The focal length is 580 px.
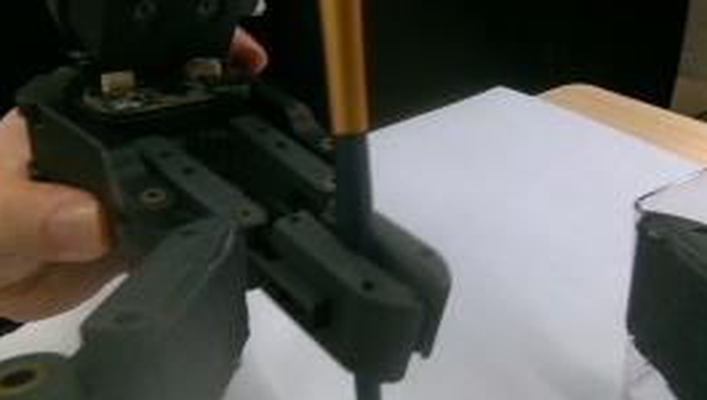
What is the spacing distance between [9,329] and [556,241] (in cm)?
29.5

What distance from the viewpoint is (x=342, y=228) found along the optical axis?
13.0 cm

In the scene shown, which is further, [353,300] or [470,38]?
[470,38]

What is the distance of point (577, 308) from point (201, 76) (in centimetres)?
22.8

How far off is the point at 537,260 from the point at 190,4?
0.256m

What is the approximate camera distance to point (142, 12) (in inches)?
6.36

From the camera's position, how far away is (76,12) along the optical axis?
0.164 metres

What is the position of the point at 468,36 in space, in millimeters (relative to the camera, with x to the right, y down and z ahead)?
(232, -329, 1155)

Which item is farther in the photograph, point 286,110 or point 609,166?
point 609,166

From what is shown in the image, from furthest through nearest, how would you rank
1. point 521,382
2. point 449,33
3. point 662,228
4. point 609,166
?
point 449,33
point 609,166
point 521,382
point 662,228

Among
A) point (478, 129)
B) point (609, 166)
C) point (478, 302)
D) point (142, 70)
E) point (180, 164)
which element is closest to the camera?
point (180, 164)

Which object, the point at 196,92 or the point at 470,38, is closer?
the point at 196,92

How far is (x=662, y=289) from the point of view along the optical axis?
0.292 feet

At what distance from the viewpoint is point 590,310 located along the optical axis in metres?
0.301

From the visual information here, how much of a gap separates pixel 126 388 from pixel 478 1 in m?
1.170

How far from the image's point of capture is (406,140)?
0.533m

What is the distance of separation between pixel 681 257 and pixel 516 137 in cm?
42.6

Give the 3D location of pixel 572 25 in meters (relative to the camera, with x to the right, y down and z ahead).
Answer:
(0.459, -0.366, 1.191)

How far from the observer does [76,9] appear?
16.3cm

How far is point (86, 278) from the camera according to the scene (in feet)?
0.730

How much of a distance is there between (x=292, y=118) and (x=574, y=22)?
1.165 metres

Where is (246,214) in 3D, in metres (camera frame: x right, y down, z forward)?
(-0.025, 0.004, 0.138)

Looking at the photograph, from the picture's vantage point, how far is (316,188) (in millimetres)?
162
